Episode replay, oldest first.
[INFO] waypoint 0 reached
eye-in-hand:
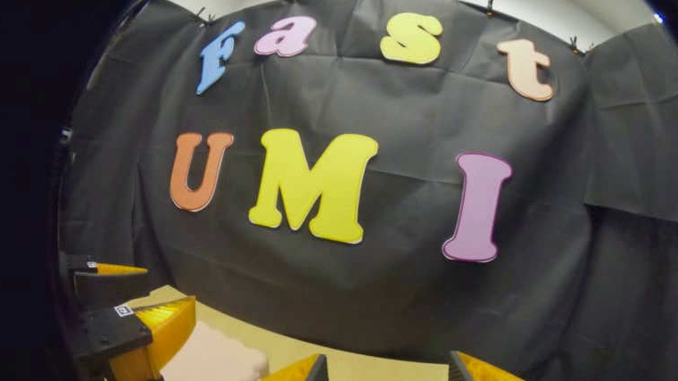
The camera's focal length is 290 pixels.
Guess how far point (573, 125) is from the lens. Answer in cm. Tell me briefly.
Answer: Approximately 72.8 cm.
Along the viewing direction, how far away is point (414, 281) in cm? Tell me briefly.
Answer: 69.0 cm from the camera.
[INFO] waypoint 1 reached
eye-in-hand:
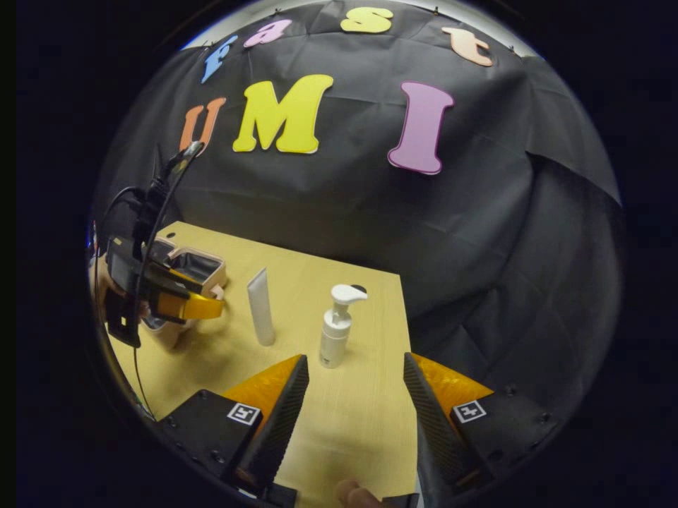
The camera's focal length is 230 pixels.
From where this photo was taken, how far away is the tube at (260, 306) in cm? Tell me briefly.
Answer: I'd say 35.8 cm.
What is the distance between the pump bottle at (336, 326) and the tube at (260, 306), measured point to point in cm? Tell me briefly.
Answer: approx 13.1 cm
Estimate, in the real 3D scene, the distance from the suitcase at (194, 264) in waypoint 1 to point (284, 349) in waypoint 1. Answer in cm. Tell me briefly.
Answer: Best guess: 38.4 cm.
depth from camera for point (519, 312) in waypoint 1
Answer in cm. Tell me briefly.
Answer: 55.9 cm.
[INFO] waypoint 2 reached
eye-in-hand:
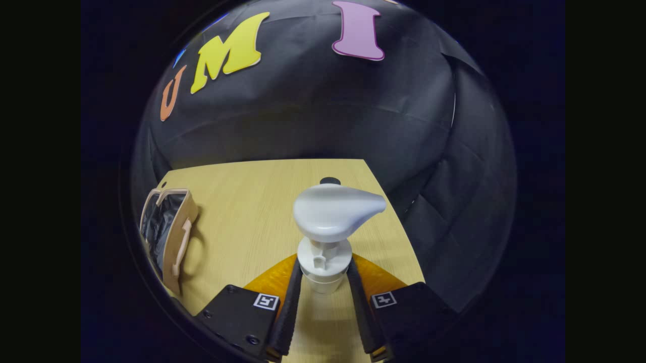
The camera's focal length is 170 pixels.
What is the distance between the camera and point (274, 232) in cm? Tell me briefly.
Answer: About 29.9 cm.
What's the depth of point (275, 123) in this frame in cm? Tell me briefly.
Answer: Approximately 47.9 cm.
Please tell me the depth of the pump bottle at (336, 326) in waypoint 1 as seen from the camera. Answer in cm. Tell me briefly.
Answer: Around 32.9 cm.
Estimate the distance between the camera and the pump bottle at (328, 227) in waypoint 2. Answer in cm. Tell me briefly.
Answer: About 7.8 cm from the camera.
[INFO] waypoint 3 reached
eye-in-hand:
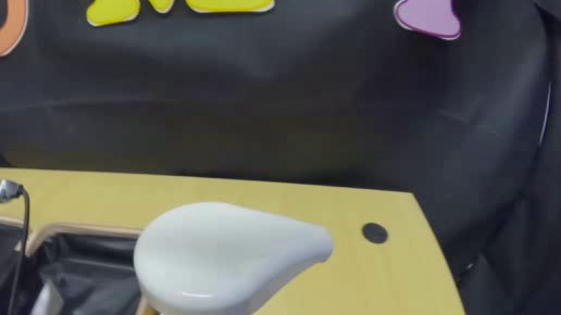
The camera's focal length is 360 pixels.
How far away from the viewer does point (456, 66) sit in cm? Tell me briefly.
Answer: Point (456, 66) sits about 62.1 cm away.
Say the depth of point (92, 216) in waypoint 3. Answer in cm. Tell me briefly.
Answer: Around 58.3 cm.
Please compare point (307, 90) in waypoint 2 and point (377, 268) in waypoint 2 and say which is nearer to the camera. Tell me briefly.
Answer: The nearer one is point (377, 268) in waypoint 2.
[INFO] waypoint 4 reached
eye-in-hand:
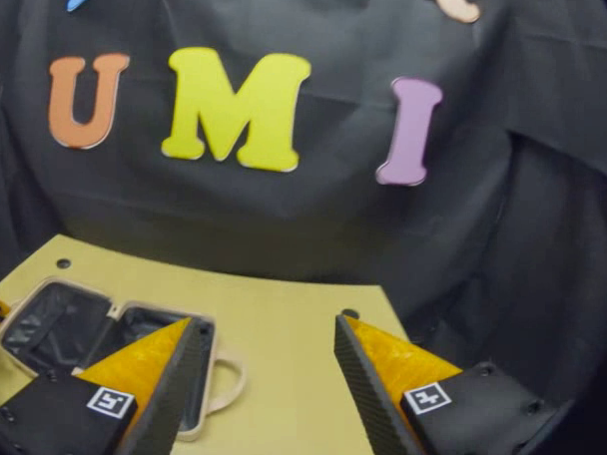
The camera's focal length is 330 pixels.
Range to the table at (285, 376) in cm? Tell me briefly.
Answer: Roughly 61.9 cm.
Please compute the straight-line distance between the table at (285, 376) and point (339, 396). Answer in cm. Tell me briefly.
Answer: 12.5 cm
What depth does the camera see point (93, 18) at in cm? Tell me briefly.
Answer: Approximately 60.5 cm.
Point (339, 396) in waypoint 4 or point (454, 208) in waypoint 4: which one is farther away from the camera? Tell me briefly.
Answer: That would be point (454, 208) in waypoint 4.
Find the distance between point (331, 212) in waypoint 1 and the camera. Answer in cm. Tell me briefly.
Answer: Depth: 71.2 cm.
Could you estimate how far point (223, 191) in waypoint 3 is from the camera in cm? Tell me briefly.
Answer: Close to 67.7 cm.
